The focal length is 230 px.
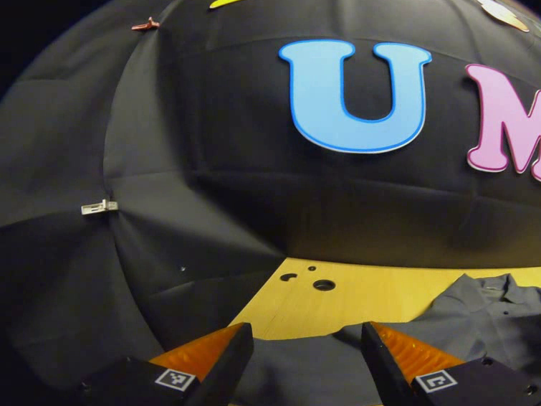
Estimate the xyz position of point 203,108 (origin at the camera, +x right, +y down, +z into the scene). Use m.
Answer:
(-0.184, -0.283, 0.546)

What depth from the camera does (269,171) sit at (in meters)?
0.56

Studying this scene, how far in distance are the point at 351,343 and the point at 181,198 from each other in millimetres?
572

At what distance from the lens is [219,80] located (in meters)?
0.51

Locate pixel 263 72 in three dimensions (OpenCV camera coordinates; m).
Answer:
(-0.031, -0.352, 0.464)

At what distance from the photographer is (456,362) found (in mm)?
53

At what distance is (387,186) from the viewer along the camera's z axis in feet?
1.54

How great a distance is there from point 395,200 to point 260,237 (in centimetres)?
39.3

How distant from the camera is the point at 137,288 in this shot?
0.54m

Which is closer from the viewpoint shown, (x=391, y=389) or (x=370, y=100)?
(x=391, y=389)

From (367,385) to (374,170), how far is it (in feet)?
1.53

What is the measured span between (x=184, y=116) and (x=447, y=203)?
2.366 feet

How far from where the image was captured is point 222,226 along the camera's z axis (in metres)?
0.65

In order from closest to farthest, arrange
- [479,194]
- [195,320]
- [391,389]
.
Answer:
[391,389], [479,194], [195,320]

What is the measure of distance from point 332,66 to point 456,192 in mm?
432

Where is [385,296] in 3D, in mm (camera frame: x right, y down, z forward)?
(250, 233, 419)

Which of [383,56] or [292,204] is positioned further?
[292,204]

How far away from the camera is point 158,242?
59.3cm

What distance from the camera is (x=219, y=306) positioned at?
0.65 metres

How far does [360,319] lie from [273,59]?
0.66 m

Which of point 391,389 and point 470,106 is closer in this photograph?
point 391,389

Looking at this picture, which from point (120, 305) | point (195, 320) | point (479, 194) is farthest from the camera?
point (195, 320)

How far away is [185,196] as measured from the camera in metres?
0.62
